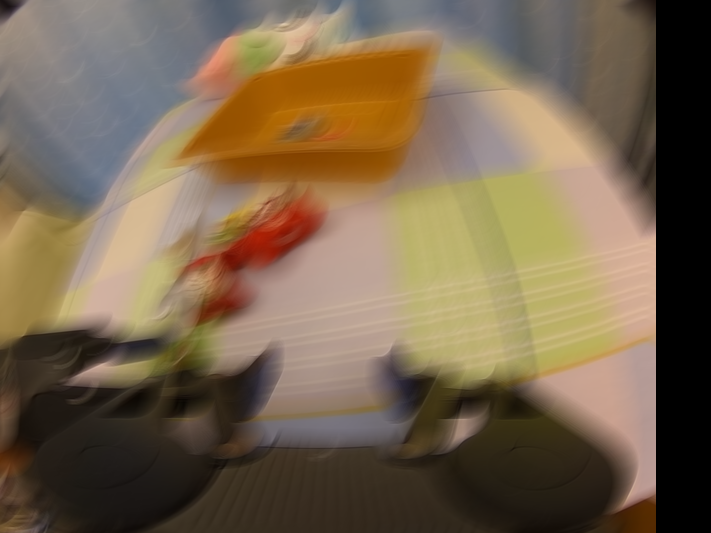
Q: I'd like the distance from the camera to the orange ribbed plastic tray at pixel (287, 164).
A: 290 millimetres
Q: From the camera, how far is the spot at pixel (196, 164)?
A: 421 millimetres
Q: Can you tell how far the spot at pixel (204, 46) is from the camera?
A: 609 millimetres
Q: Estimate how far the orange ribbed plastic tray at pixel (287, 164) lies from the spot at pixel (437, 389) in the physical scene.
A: 267 millimetres
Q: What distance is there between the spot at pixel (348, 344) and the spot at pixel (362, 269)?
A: 58 millimetres
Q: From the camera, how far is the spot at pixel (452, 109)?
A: 296 millimetres
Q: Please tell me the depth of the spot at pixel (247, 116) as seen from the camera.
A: 378 millimetres
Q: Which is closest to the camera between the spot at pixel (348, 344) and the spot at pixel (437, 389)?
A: The spot at pixel (437, 389)
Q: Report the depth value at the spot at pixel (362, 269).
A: 228 millimetres
